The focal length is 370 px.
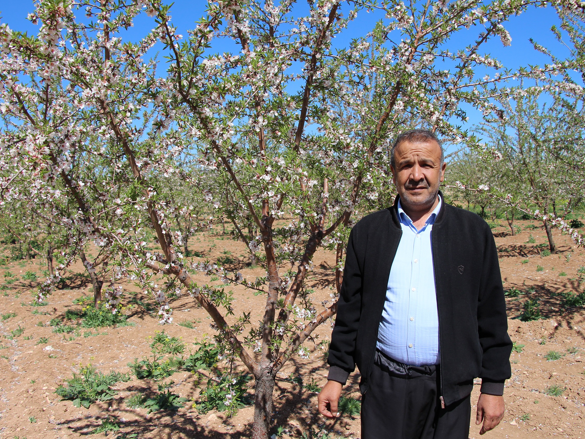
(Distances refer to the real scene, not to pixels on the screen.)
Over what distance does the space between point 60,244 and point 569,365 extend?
638 centimetres

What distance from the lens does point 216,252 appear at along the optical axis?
15.0 meters

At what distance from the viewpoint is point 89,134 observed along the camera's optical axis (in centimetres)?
289

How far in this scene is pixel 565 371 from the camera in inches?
190

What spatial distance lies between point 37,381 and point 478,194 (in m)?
6.15

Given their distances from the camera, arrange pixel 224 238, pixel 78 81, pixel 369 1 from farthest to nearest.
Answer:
1. pixel 224 238
2. pixel 369 1
3. pixel 78 81

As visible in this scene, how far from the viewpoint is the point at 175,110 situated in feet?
8.26

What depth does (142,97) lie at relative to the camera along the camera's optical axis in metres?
2.65

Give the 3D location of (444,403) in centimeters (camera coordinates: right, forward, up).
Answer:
(70, 167, -85)

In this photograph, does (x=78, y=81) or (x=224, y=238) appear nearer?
(x=78, y=81)

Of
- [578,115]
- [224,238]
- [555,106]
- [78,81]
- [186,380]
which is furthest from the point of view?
[224,238]

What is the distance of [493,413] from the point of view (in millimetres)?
1762

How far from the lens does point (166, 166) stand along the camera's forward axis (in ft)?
9.26

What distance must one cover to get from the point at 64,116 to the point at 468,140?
3.15m

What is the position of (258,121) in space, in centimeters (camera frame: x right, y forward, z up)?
(-26, 280, 74)

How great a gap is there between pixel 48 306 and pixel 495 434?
29.6 ft

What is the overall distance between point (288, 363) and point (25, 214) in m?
8.79

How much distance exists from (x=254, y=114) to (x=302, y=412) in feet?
11.0

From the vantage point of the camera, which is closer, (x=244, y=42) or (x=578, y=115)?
(x=244, y=42)

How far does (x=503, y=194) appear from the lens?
284cm

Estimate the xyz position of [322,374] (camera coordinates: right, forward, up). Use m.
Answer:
(0.44, 5.34, -2.26)

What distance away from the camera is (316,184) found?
3072mm

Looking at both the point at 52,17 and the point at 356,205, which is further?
the point at 356,205
